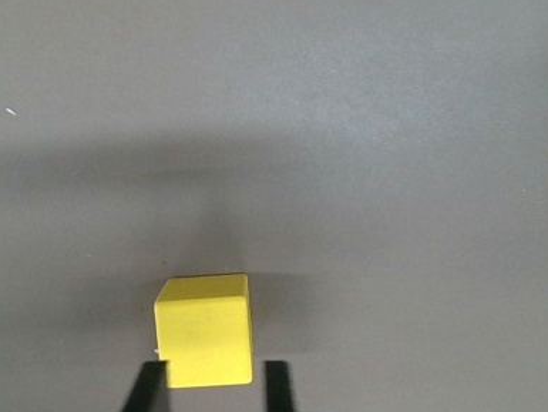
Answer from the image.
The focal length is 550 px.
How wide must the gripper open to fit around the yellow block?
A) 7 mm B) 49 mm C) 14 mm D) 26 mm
B

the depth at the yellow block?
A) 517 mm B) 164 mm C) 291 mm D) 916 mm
C

